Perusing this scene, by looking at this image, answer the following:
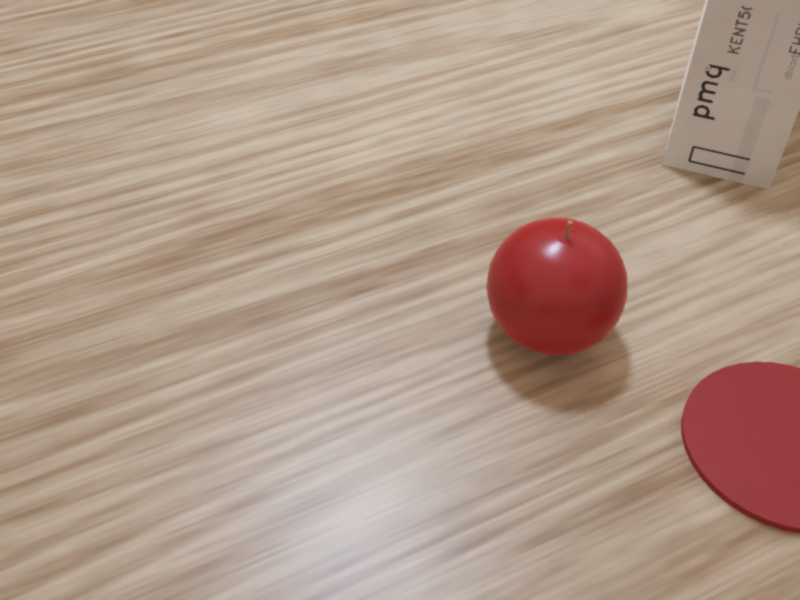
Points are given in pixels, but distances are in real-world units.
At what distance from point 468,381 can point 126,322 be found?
0.593 ft

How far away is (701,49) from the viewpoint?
620 millimetres

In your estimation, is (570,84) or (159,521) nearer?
(159,521)

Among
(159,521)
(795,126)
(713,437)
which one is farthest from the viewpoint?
(795,126)

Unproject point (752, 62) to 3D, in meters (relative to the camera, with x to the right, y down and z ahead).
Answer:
(0.202, -0.136, 0.615)

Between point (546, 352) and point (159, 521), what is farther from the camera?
point (546, 352)

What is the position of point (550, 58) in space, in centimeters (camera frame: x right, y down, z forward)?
(10.7, -17.2, 76.4)

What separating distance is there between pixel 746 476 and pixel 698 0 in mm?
463

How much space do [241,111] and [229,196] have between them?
0.087 meters

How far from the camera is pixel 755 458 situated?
0.513 metres

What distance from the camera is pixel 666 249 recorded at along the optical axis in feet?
2.045

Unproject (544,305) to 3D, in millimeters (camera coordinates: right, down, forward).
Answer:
(70, 3, 516)

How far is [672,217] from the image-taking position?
64.4cm

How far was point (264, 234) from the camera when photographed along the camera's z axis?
615 mm

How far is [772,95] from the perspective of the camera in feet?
2.050

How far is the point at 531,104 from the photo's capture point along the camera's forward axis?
2.368 ft

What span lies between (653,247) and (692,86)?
0.101 metres

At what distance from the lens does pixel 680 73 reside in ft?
2.490

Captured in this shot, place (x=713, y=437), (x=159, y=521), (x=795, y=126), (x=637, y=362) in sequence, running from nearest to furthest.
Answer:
(x=159, y=521) < (x=713, y=437) < (x=637, y=362) < (x=795, y=126)

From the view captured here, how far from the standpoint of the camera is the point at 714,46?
61.6 cm

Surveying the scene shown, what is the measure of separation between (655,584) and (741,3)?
0.325m

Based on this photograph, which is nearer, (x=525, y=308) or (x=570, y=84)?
(x=525, y=308)

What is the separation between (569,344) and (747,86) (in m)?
0.213
